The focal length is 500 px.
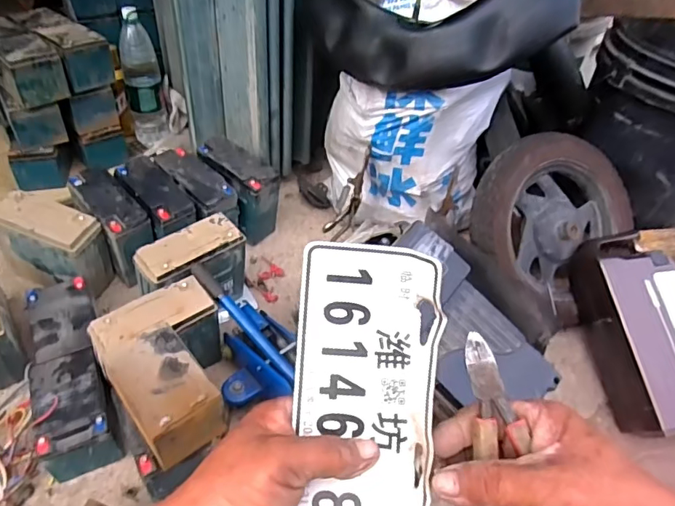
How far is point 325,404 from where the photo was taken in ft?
1.053

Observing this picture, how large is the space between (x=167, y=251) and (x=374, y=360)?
58.3 cm

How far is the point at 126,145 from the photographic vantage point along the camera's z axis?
126.4cm

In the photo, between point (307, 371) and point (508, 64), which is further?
point (508, 64)

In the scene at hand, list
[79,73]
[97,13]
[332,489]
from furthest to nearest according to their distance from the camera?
[97,13] > [79,73] > [332,489]

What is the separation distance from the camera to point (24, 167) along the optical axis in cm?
110.1

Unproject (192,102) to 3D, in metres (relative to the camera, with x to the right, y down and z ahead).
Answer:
(-0.328, -0.338, 1.117)

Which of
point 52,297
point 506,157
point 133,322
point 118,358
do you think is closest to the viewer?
point 118,358

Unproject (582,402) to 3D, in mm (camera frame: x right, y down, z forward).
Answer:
(439, 270, 941)

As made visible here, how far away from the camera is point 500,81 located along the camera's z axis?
97.4cm

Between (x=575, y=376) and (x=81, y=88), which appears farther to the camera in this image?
(x=81, y=88)

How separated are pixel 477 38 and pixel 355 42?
20.5 centimetres

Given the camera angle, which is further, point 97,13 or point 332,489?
point 97,13

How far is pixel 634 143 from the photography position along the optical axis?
3.507 ft

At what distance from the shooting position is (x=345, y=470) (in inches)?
11.58

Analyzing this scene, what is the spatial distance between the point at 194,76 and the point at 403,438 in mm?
983

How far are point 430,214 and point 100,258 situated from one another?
0.613 m

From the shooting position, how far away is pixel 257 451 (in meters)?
0.275

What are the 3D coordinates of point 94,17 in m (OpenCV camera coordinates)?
(-0.607, -0.589, 1.225)

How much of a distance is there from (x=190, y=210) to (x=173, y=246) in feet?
0.414

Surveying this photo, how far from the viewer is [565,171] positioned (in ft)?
3.286

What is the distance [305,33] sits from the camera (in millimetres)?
1059

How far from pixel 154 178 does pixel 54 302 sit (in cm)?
29.1
